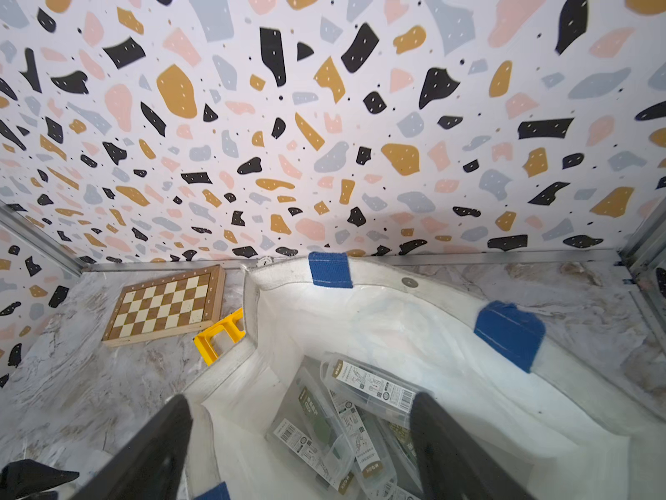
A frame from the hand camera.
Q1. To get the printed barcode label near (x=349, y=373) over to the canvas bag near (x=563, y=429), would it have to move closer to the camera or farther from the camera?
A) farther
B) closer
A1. B)

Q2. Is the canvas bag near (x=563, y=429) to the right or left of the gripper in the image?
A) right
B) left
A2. A)

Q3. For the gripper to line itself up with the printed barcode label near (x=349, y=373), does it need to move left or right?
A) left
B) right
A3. B)

